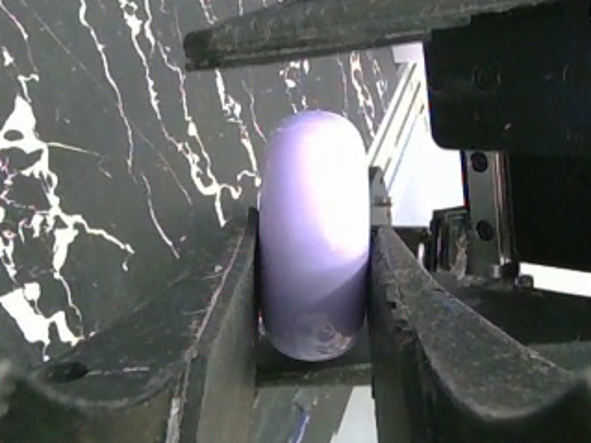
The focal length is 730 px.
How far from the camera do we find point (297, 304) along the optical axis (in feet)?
0.425

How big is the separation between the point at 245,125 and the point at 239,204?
0.161 feet

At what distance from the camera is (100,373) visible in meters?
0.075

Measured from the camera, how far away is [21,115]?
0.899 ft

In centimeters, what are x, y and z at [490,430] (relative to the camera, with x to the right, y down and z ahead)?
(1.2, 1.3, 4.7)

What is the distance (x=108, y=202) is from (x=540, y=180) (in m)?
0.195

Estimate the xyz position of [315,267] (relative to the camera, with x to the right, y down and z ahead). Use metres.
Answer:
(0.004, 0.008, 0.127)

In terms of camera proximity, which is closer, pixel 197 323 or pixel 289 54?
pixel 197 323

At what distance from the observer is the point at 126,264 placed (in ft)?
1.108

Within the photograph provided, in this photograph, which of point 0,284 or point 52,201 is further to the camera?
point 52,201

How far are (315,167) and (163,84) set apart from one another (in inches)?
9.83

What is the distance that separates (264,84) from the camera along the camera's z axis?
464 millimetres

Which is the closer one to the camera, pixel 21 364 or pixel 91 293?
pixel 21 364

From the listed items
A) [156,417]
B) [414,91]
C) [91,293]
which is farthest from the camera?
[414,91]

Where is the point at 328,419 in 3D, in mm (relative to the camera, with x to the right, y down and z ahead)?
(26, 151, 576)

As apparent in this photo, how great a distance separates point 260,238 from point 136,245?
0.222m

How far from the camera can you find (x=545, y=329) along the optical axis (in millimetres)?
152

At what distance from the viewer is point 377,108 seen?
2.282 feet

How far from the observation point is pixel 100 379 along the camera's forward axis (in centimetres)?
7.3

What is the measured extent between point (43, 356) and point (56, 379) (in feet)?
0.763

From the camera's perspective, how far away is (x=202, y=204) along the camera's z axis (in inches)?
15.62

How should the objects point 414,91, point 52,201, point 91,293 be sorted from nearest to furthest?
point 52,201 → point 91,293 → point 414,91

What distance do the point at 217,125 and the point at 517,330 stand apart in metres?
0.284
